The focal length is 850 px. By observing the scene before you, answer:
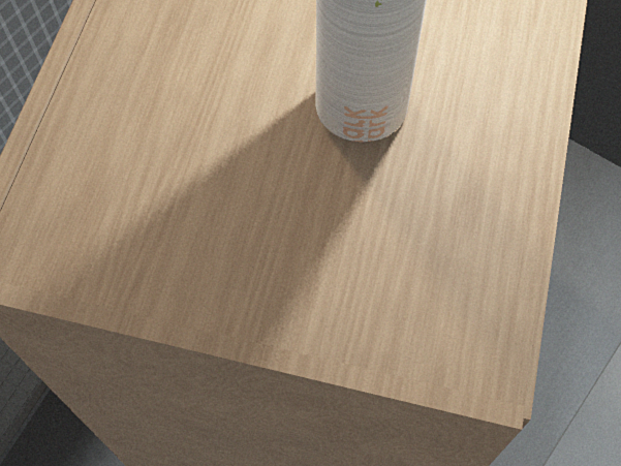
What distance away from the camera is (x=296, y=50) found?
515 millimetres

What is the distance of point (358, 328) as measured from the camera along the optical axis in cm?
43.4

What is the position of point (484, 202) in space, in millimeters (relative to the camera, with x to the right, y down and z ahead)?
(95, -17, 467)

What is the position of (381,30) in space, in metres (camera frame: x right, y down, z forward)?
(0.033, -0.094, 0.395)

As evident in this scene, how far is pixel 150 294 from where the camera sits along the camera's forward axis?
0.443 meters

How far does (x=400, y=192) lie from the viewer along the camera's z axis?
0.470 metres

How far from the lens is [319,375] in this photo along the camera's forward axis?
0.422m

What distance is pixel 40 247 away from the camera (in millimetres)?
455

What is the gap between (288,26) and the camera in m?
0.523

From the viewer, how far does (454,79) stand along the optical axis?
19.85 inches

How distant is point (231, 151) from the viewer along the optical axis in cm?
48.2

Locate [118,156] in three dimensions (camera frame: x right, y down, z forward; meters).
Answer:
(-0.110, -0.044, 0.481)
